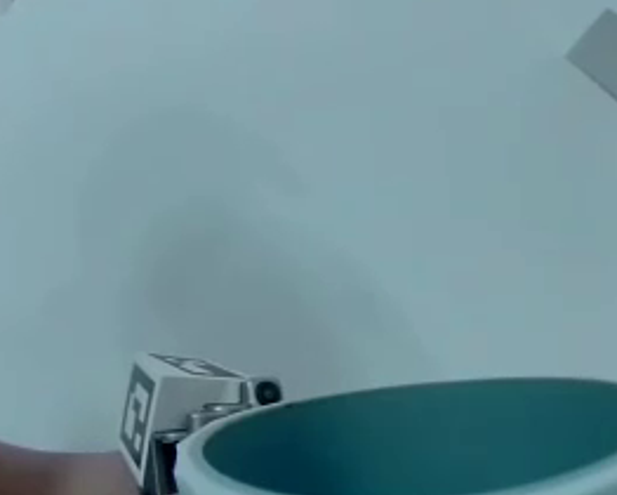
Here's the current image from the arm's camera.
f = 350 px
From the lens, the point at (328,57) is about 58.2 cm away.
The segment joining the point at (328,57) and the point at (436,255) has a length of 37.7 cm.
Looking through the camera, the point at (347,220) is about 49.3 cm away.
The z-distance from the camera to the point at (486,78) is 54.3 cm.
